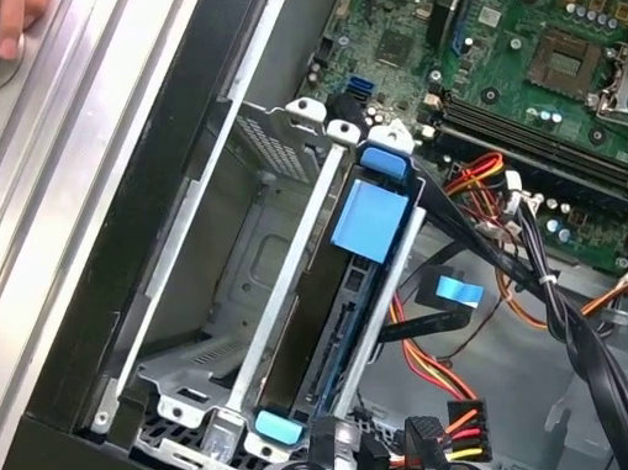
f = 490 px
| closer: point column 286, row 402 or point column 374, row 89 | point column 286, row 402 |
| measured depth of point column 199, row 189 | 179mm |
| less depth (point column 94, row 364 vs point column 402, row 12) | point column 94, row 364 |
